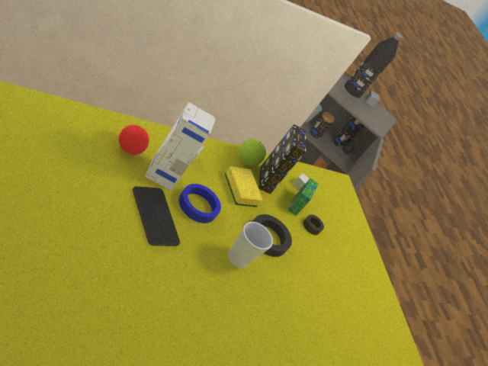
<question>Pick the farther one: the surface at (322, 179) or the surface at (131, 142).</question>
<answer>the surface at (322, 179)</answer>
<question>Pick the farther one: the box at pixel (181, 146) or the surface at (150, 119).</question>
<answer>the surface at (150, 119)</answer>
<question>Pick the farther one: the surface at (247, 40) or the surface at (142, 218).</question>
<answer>the surface at (247, 40)</answer>
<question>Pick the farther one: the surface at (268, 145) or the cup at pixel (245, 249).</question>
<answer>the surface at (268, 145)</answer>
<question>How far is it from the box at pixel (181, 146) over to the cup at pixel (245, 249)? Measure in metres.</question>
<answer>0.27 meters</answer>
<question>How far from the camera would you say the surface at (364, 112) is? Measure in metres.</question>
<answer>2.68 meters</answer>
